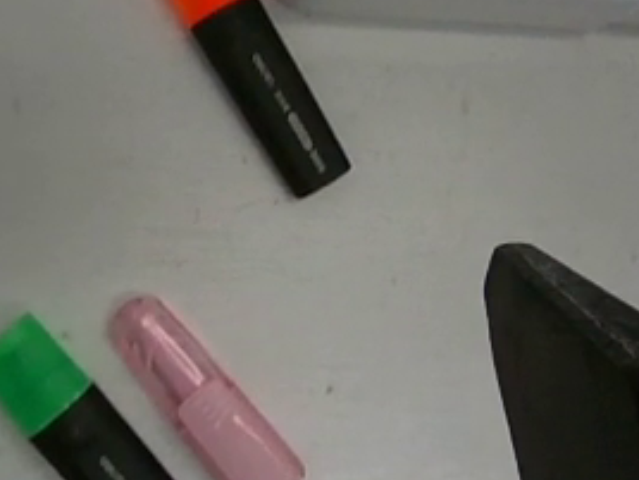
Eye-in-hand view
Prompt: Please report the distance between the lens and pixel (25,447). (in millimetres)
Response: 312

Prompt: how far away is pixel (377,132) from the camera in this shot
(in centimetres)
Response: 35.0

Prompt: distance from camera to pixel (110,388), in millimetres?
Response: 320

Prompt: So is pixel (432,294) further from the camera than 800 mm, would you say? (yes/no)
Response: No

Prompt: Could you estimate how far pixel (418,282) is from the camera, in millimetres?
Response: 350

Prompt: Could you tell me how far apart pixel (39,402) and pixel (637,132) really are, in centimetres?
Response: 24.8

